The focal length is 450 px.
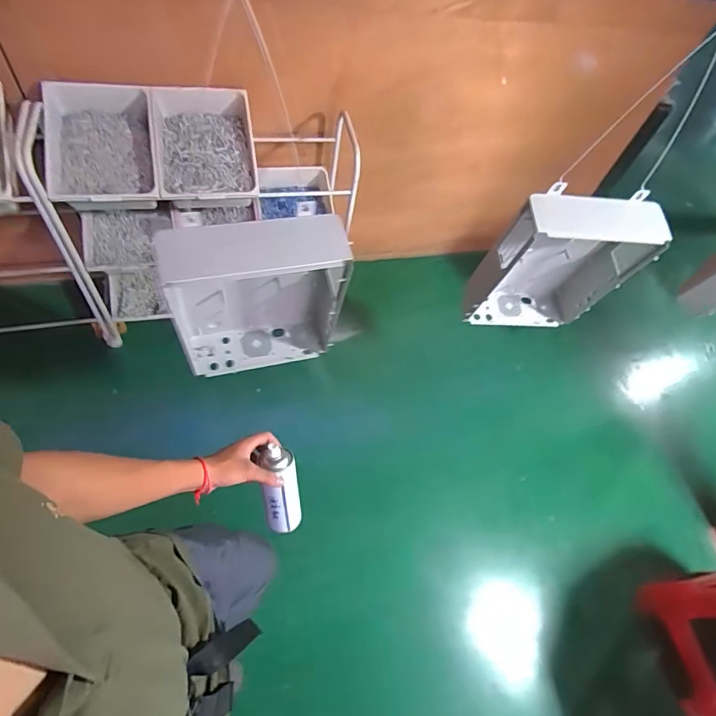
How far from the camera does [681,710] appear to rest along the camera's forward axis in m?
1.378

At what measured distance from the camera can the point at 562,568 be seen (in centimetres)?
155.1

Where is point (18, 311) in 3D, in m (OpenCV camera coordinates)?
(-1.496, -0.204, 1.967)

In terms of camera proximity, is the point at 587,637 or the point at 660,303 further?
the point at 660,303

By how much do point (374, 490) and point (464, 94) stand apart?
60.33 inches

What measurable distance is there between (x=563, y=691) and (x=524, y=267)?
4.238 feet

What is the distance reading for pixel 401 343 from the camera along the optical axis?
74.31 inches

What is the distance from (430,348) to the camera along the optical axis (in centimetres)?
188.6

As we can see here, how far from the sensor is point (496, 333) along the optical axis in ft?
6.204

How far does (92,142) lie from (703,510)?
2.642 meters

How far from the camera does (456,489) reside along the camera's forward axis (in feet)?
5.615

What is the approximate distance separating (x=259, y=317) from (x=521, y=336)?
1211mm

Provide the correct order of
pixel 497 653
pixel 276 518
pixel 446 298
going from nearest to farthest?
pixel 276 518 < pixel 497 653 < pixel 446 298

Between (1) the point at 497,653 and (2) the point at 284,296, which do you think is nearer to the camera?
(2) the point at 284,296

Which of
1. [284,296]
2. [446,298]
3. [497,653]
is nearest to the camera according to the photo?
[284,296]

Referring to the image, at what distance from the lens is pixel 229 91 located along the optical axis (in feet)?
4.470

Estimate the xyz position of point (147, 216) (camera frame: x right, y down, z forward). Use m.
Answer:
(-0.713, -0.479, 1.509)

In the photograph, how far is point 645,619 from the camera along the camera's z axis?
159.2 cm

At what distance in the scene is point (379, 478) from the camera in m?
1.691

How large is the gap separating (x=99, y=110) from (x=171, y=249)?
947 millimetres

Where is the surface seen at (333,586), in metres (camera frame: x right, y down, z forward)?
(-0.083, 0.765, 1.493)

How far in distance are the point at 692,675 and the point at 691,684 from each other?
26 millimetres

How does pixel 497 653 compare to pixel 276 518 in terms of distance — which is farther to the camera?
pixel 497 653
